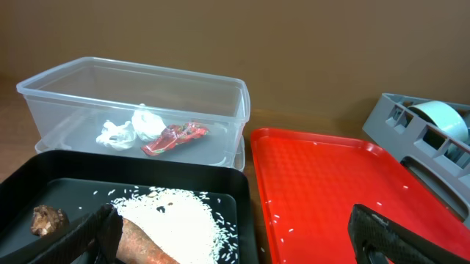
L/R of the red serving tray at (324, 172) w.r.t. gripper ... right
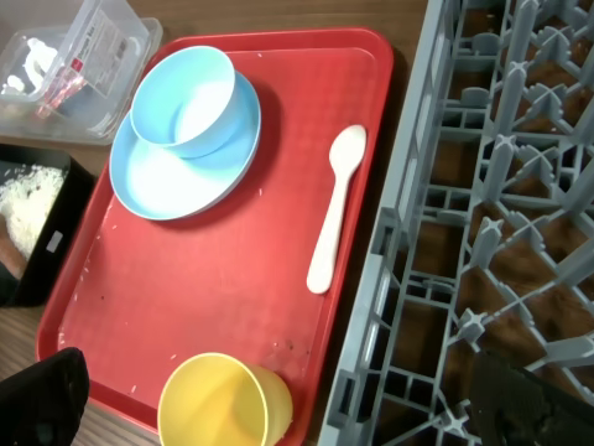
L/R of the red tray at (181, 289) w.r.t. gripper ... left
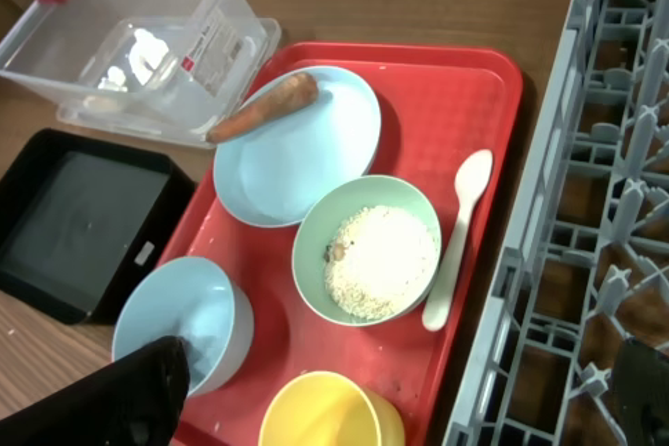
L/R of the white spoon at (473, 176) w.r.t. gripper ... right
